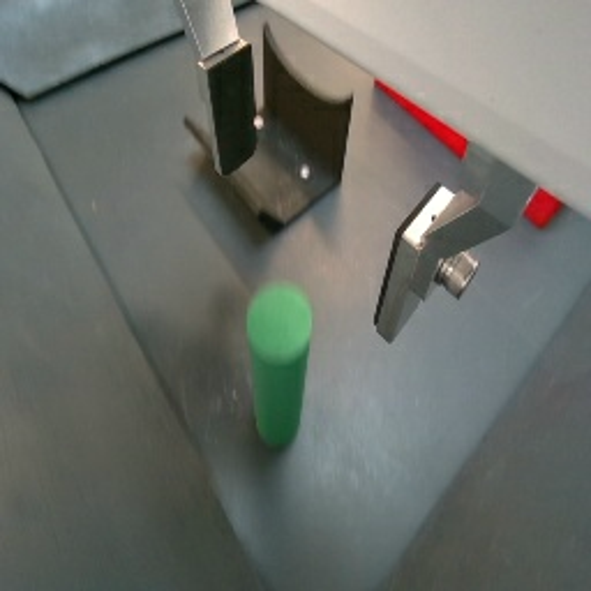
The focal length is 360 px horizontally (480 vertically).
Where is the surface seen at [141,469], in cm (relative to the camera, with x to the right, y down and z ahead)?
(-8.4, 7.5, 20.4)

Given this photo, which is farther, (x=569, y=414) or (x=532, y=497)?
(x=569, y=414)

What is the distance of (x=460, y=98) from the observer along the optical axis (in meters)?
0.068

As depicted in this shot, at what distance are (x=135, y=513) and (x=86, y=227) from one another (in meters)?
0.227

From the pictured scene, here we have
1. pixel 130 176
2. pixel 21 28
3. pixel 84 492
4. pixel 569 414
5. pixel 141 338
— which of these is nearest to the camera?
pixel 84 492

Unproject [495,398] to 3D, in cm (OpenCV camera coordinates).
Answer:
(15.7, 5.9, 27.2)

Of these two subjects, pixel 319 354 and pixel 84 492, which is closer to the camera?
pixel 84 492

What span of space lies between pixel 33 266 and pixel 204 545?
19.0cm

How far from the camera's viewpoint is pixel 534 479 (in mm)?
208

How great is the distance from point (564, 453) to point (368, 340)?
5.27 inches

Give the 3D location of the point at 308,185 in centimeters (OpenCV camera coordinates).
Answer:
(1.9, -8.1, 35.5)

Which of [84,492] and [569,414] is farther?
[569,414]

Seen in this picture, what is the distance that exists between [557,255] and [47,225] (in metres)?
0.454

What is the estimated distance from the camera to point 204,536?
20.2 cm

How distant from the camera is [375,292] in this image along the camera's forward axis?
0.311 m

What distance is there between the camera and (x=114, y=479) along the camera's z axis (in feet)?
0.626

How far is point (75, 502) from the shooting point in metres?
0.172

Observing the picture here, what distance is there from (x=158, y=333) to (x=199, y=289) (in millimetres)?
44

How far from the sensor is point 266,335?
0.174 m

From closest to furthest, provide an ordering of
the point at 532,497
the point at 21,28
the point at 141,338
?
the point at 532,497 → the point at 141,338 → the point at 21,28

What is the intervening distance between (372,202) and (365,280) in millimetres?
75

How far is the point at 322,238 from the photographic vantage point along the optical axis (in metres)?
0.335

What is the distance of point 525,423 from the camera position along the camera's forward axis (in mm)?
240
